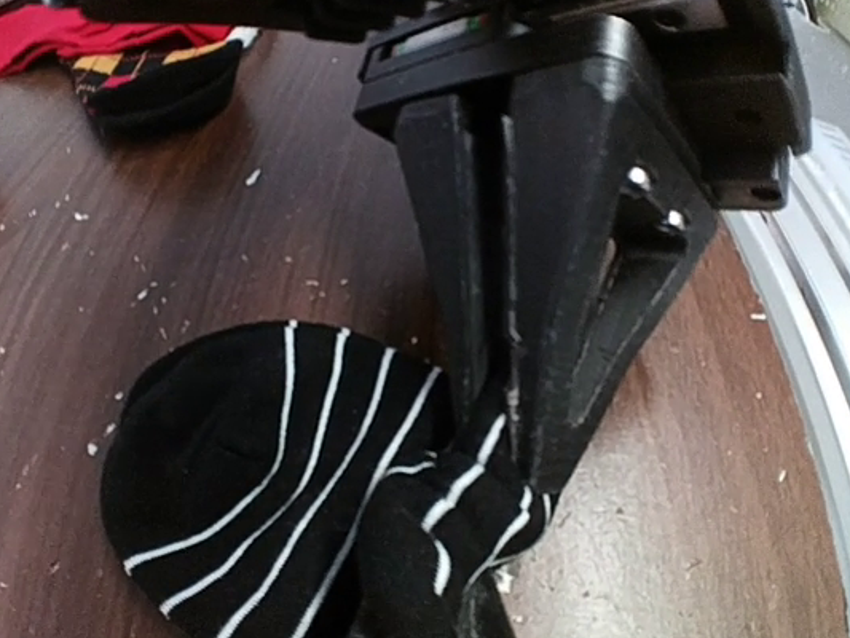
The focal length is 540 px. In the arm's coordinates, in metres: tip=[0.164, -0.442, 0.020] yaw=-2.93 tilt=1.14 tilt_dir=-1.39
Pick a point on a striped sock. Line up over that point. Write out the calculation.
Striped sock: at (244, 474)
Going straight down, the gripper lands at: (430, 587)
Error right in the picture ≈ -0.041 m
Error up in the picture ≈ 0.023 m
Picture right, in the arm's axes = (cos(yaw), sin(yaw)) = (cos(-2.93), sin(-2.93)) = (-0.978, -0.210)
Picture up, in the arm's axes = (-sin(yaw), cos(yaw)) = (0.210, -0.978)
Move = error right * picture right + error up * picture up = -0.041 * (-0.978, -0.210) + 0.023 * (0.210, -0.978) = (0.045, -0.014) m
New position = tip + move = (0.164, -0.442) + (0.045, -0.014) = (0.209, -0.456) m
Distance to move = sqrt(0.045^2 + (-0.014)^2) = 0.047 m
Already lined up (within 0.02 m)? 0.047 >= 0.02, so no
